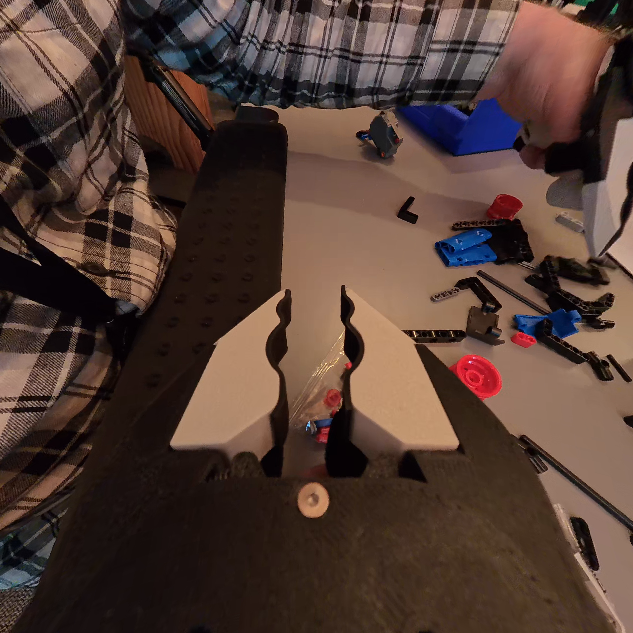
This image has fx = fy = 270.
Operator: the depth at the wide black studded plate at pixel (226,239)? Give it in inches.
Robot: around 9.4 in
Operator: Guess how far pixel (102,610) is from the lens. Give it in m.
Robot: around 0.038 m
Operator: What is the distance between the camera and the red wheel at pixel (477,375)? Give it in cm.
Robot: around 19.2 cm
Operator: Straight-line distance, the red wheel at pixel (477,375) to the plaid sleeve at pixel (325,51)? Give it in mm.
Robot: around 325 mm
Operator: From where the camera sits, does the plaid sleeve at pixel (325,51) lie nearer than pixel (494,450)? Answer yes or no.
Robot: no
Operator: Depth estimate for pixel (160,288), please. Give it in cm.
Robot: around 20.5 cm
